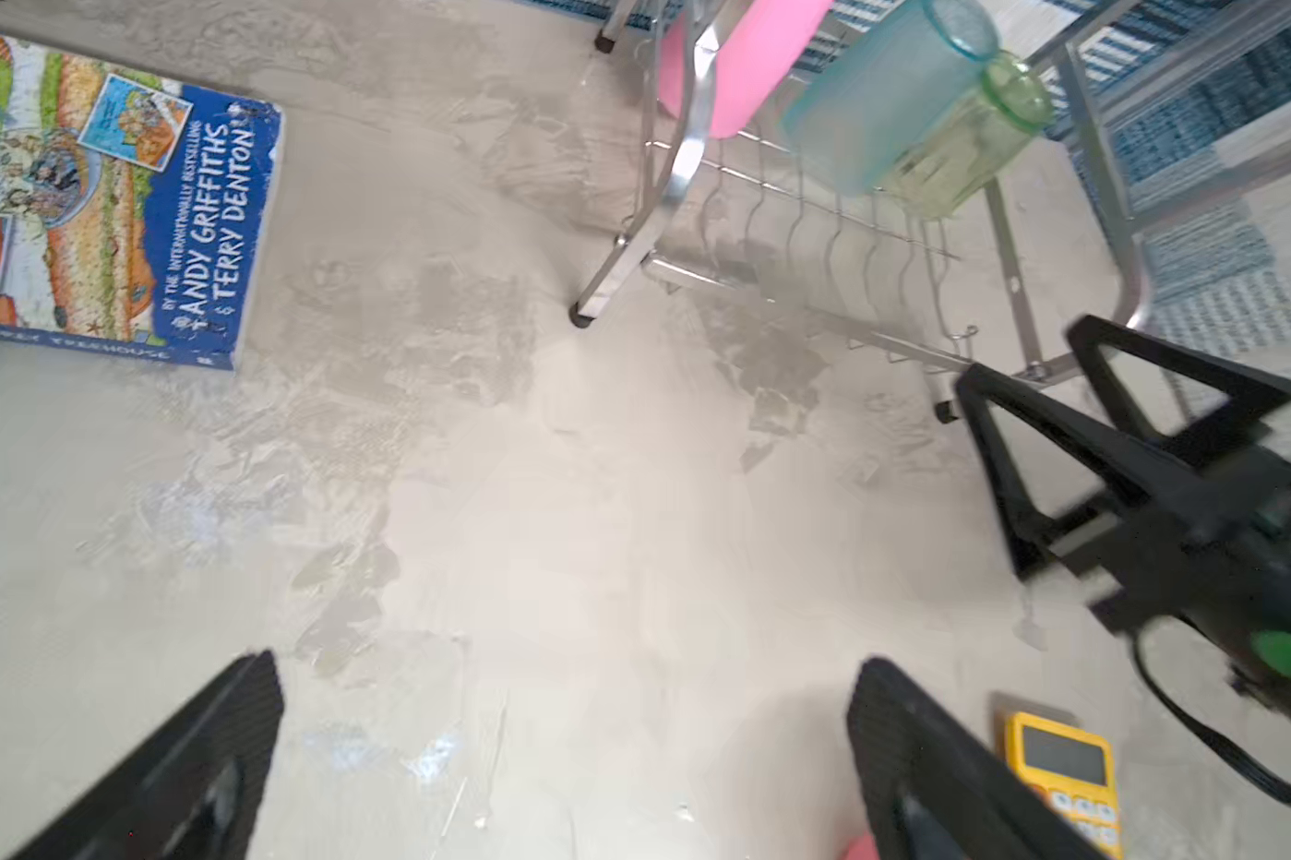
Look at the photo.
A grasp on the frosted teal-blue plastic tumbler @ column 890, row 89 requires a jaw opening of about 7.1 cm.
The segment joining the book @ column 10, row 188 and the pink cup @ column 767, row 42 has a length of 39.0 cm.
